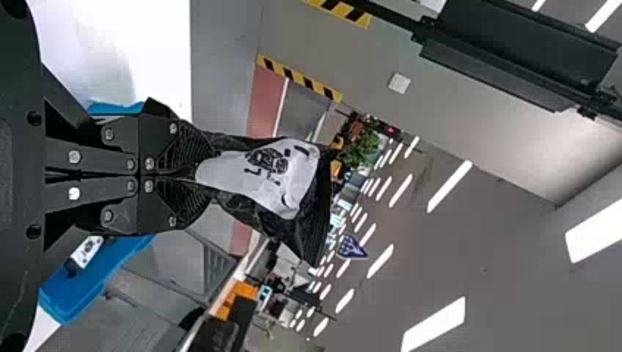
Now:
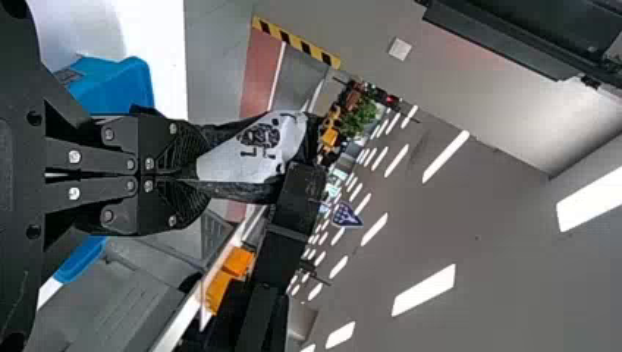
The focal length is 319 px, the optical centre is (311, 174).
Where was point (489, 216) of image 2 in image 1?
[496, 246]
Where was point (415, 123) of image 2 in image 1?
[418, 153]
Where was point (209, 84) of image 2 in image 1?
[214, 119]
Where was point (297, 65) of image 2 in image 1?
[299, 99]
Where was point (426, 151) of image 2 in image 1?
[430, 181]
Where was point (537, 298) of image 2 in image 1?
[553, 334]
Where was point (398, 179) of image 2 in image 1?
[403, 209]
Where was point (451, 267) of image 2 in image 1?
[460, 301]
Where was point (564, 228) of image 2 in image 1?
[574, 258]
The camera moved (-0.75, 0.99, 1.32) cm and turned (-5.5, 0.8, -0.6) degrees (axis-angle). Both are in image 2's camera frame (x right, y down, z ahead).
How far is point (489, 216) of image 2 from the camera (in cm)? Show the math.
Match in image 1: (496, 246)
Lens distortion: small
With the camera's turn undone = (496, 246) rotated by (5.5, -0.8, 0.6) degrees = (486, 216)
Parallax in x = 486 - 489 = -3 px, too small to triangulate
Estimated depth ≈ 302.7 cm
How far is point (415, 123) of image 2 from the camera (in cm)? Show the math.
Match in image 1: (418, 153)
Lens distortion: small
With the camera's turn undone = (418, 153) rotated by (5.5, -0.8, 0.6) degrees = (415, 123)
Parallax in x = 415 - 415 = 0 px, too small to triangulate
Estimated depth ≈ 675.9 cm
